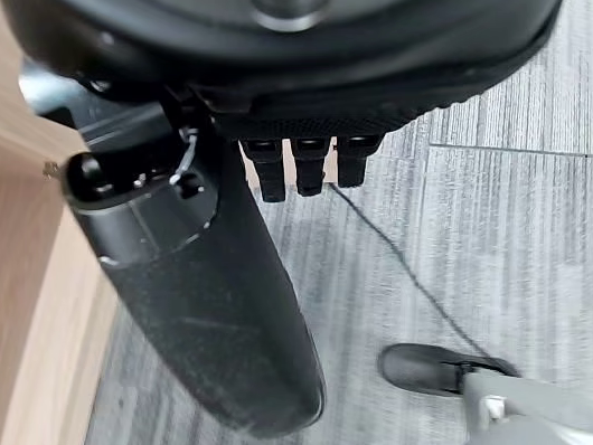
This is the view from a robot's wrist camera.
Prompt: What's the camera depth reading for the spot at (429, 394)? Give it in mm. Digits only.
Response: 521

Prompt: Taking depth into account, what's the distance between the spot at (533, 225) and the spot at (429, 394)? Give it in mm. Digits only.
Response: 305

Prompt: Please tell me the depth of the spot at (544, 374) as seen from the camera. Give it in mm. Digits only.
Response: 514

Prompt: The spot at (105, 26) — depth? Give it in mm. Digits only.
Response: 45

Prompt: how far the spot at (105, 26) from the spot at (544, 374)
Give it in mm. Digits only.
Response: 650

